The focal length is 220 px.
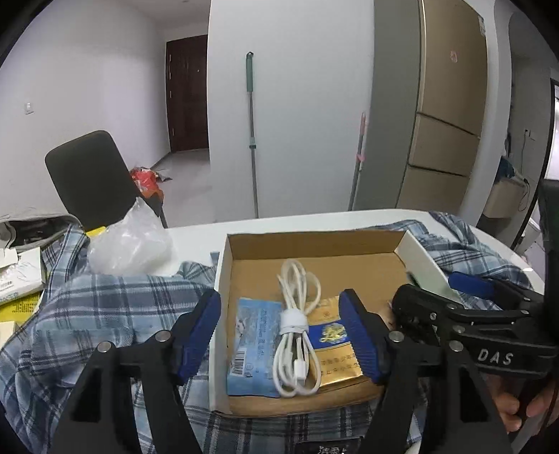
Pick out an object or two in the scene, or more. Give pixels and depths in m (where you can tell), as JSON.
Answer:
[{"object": "clear plastic bag", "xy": [131, 241]}, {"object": "blue plaid shirt", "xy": [103, 308], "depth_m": 0.134}, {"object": "black chair", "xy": [92, 180]}, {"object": "open cardboard box", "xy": [317, 244], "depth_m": 0.261}, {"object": "coiled white cable", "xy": [293, 333]}, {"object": "fridge", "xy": [441, 102], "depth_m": 0.651}]

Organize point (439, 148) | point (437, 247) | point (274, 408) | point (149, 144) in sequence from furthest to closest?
point (149, 144) > point (439, 148) > point (437, 247) > point (274, 408)

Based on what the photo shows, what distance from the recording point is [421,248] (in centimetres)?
23.3

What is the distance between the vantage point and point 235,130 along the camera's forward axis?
1.123 meters

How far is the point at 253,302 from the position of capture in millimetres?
189

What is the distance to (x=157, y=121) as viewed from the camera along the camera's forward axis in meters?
2.778

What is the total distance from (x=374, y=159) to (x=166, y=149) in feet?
11.213

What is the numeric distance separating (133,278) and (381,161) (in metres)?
1.220

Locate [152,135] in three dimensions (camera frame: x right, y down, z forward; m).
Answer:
(-1.903, -1.400, 2.694)

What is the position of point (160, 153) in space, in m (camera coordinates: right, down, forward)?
(-1.928, -1.203, 3.037)

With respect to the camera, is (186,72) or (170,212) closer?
(170,212)

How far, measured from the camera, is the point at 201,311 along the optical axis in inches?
3.55

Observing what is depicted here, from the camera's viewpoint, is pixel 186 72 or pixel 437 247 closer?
pixel 437 247

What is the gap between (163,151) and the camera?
124.64 inches

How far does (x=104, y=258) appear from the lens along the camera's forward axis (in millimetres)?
188

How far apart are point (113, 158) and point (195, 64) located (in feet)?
11.002

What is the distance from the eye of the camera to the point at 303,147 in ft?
4.011

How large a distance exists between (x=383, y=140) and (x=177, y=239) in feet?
3.708
